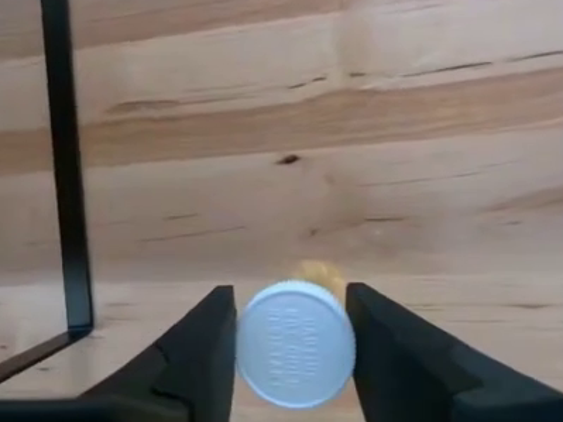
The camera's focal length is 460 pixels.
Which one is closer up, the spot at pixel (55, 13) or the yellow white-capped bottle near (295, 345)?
the yellow white-capped bottle near (295, 345)
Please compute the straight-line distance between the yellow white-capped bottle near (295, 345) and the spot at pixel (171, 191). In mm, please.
approx. 93 millimeters
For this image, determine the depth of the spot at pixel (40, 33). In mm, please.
approx. 174 millimeters
